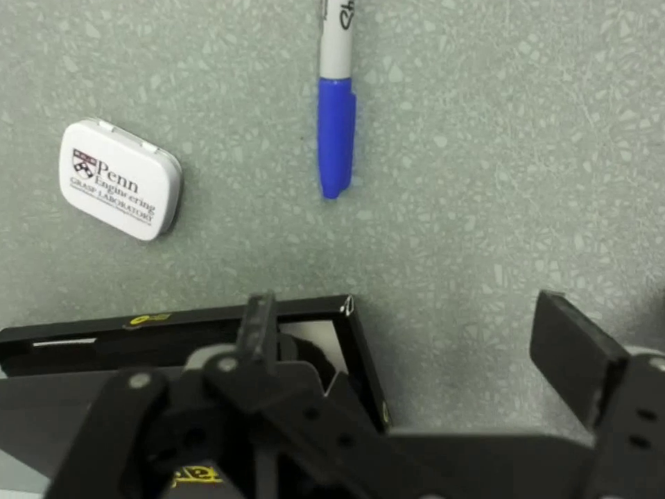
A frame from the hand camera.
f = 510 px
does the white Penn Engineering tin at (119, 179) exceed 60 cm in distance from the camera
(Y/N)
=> N
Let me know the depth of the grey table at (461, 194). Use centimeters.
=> 21.9
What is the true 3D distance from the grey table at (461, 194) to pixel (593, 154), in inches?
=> 2.0
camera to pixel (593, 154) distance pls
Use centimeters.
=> 19.9
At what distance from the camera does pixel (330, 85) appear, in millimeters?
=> 198
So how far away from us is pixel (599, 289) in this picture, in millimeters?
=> 226
